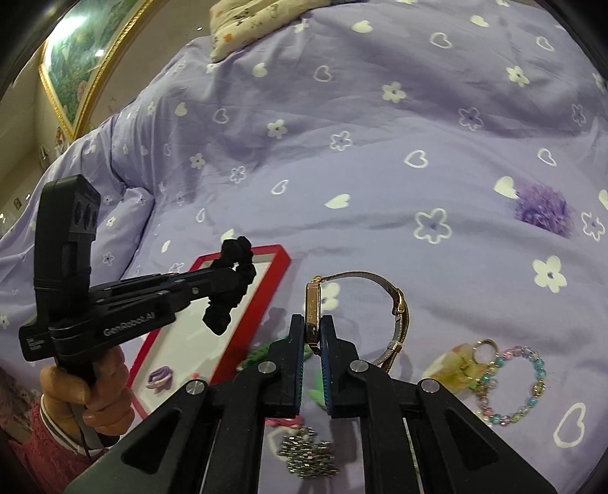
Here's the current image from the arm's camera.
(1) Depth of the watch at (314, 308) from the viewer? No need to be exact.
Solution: ~125 millimetres.
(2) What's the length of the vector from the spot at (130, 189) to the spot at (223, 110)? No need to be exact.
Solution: ~571 millimetres.
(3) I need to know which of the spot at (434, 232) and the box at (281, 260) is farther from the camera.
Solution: The box at (281, 260).
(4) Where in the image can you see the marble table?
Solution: I don't see the marble table anywhere in the frame.
